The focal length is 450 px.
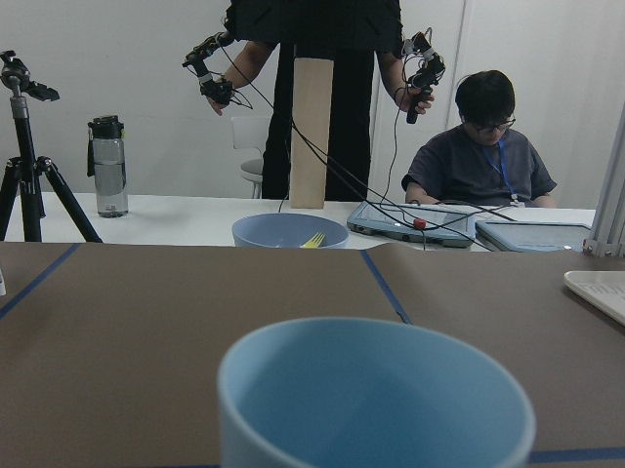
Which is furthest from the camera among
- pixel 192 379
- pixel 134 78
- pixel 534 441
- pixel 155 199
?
pixel 134 78

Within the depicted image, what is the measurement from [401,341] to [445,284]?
407 mm

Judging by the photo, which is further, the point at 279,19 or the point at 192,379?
the point at 279,19

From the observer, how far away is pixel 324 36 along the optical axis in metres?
1.107

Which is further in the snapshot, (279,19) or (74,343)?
(279,19)

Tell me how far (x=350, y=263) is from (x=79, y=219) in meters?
0.509

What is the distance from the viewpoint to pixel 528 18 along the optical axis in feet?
7.820

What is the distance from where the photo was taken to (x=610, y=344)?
0.455m

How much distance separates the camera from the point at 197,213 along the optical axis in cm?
114.2

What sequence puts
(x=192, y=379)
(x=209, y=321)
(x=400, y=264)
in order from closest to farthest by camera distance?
(x=192, y=379) → (x=209, y=321) → (x=400, y=264)

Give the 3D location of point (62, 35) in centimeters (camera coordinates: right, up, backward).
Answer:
(-118.6, 95.6, -214.5)

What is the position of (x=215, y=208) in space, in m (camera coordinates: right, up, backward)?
(-0.256, 0.075, -1.189)

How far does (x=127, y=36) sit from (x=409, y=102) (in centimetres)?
154.3

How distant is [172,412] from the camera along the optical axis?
326mm

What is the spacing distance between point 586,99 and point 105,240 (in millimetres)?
2650

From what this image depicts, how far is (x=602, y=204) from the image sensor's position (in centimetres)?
67.7

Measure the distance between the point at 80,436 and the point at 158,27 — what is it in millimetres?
2273

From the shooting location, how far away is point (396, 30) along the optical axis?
1.138m

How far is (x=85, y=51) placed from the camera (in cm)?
217.4

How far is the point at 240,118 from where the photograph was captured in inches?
78.24

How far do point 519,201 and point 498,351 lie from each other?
53.49 inches

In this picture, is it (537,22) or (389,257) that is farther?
(537,22)

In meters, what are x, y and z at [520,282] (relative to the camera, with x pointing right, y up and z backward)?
(0.270, -0.060, -0.593)
